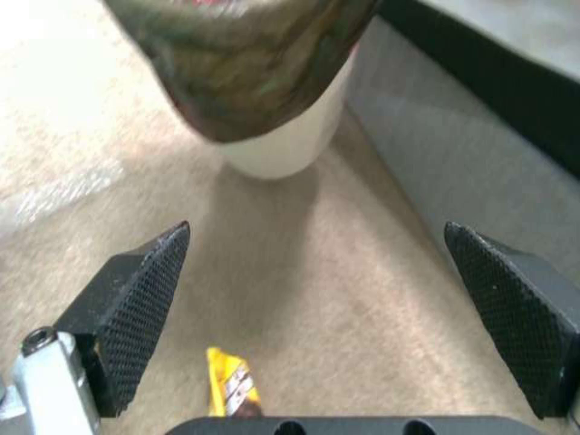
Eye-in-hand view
Operator: Camera-to-spot at pixel (162,192) range? No need to be exact.
Robot: About 441 mm.
Operator: What is the distance between the camera and the spot at pixel (257,277)? No need to be exact.
Robot: About 403 mm.
Operator: I want the one farther from the camera, the spot at pixel (77,267) or the spot at pixel (411,191).
Robot: The spot at pixel (411,191).
Operator: Could you check which is nearer to the camera, the spot at pixel (510,96) or the spot at pixel (386,167)?
Robot: The spot at pixel (510,96).
Operator: Distance of the spot at pixel (541,31) from the lens? No need to be exact.
Robot: About 267 mm.
Operator: If I drew a straight line from the spot at pixel (257,277) to the spot at pixel (162,192), how long would it be? No need to be exact.
Robot: About 177 mm.
